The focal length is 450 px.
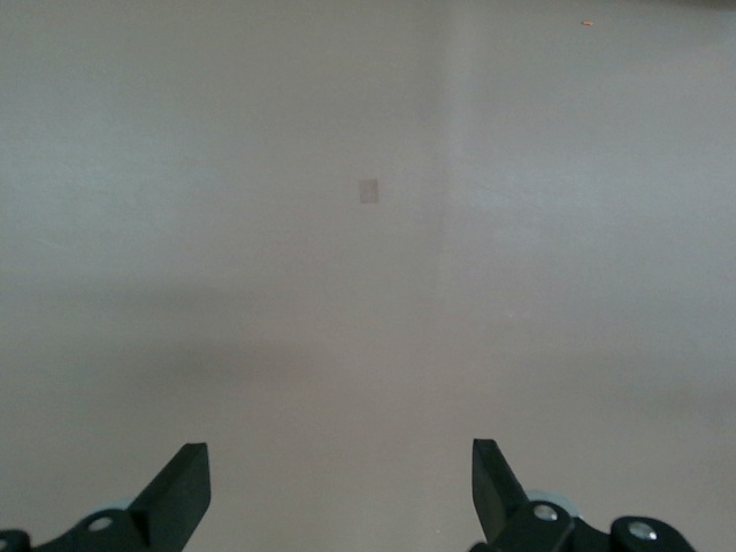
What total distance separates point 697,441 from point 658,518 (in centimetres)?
12.2

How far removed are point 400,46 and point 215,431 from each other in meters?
0.536

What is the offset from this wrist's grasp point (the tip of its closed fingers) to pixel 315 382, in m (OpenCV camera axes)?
(-0.062, 0.069, 0.413)

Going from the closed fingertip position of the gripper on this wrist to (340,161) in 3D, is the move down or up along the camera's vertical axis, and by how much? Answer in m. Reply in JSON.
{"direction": "up", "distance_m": 0.208}

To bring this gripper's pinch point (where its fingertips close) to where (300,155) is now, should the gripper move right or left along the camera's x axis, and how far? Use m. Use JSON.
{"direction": "left", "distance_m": 0.076}

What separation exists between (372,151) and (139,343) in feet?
1.240

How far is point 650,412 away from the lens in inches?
23.71

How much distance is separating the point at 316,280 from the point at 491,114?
0.297 m

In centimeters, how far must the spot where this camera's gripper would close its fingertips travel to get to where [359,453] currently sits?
45.9

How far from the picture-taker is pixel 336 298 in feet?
1.853

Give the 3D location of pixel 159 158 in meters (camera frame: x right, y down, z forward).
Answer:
(-0.256, -0.148, 0.535)

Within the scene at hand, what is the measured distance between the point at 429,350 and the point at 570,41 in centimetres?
41.9

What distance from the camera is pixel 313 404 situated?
58.1cm

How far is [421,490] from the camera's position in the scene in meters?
0.602

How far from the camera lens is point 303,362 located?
573 millimetres

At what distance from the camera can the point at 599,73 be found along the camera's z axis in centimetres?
54.5

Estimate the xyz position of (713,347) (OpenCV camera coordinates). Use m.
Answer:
(0.461, 0.090, 0.595)

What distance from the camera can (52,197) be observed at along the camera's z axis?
1.752 feet

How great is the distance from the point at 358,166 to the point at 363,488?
0.423m

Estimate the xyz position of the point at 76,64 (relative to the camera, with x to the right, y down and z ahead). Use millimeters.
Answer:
(-346, -253, 518)

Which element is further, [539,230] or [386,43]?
[539,230]

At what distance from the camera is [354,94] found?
21.10 inches

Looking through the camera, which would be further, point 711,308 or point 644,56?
point 711,308

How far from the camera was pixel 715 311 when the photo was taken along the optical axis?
58.9cm
